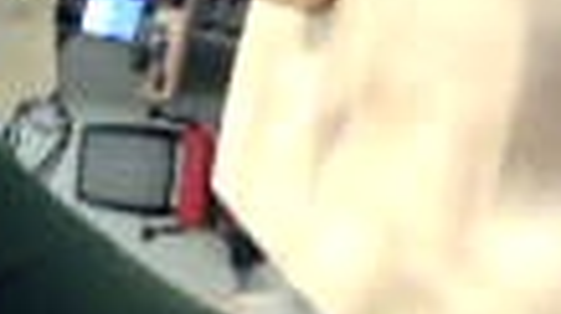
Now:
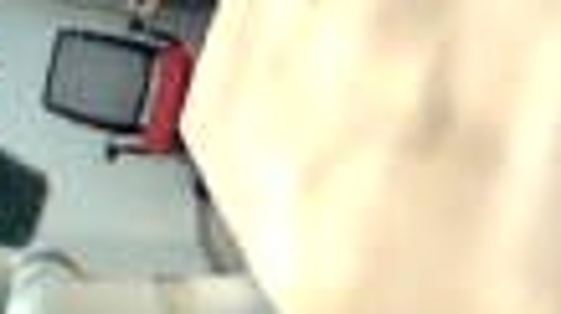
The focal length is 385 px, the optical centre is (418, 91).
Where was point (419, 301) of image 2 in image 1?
[418, 256]
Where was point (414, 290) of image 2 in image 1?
[413, 249]
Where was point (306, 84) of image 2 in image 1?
[314, 119]
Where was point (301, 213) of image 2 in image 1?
[324, 220]
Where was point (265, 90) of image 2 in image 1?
[282, 133]
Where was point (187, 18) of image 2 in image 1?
[200, 100]
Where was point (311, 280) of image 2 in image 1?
[339, 271]
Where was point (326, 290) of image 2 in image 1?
[351, 275]
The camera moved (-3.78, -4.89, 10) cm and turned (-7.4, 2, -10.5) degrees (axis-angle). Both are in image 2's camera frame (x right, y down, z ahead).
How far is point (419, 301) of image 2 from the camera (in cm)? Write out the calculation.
Match in image 1: (418, 256)
Lens distortion: too large to triangulate
Depth by eye ≈ 26.5 cm
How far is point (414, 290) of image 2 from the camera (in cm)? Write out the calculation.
Match in image 1: (413, 249)
Lens distortion: too large to triangulate
Depth by eye ≈ 27.0 cm
